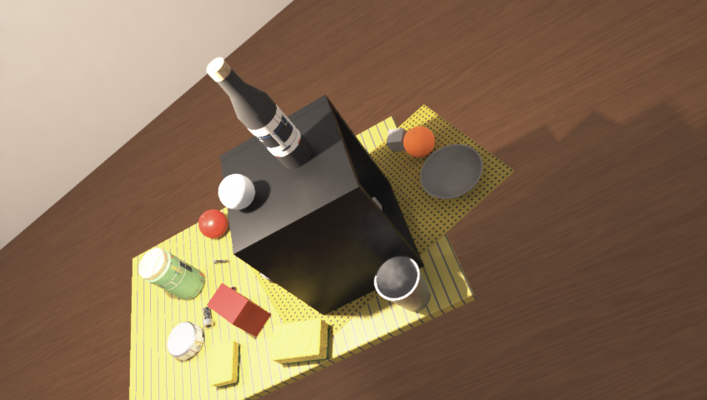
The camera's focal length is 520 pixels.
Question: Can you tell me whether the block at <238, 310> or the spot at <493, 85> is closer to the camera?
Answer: the block at <238, 310>

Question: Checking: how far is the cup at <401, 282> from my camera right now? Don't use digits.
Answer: one hundred four centimetres

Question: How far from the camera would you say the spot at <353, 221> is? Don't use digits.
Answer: eighty-nine centimetres

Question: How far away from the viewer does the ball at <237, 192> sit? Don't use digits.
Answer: eighty-seven centimetres

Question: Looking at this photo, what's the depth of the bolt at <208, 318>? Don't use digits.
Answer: one hundred twenty-two centimetres

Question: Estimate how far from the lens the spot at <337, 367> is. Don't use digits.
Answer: one hundred ninety-seven centimetres

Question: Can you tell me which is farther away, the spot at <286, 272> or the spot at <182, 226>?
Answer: the spot at <182, 226>

